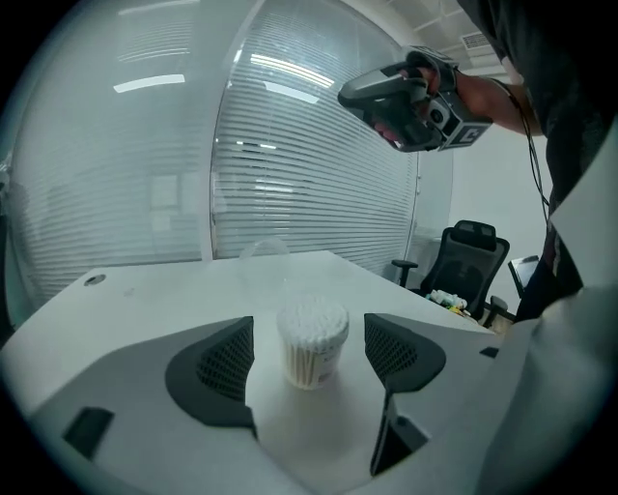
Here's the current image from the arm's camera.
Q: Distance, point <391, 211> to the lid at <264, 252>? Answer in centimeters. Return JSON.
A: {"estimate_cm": 66.7}
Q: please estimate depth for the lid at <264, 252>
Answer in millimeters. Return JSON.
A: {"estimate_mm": 460}
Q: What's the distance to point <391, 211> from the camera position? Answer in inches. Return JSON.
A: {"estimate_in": 27.8}
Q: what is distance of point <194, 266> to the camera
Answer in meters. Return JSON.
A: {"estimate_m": 0.326}
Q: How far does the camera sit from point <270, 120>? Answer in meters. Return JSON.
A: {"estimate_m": 0.353}
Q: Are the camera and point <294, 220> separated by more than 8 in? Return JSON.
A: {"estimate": true}
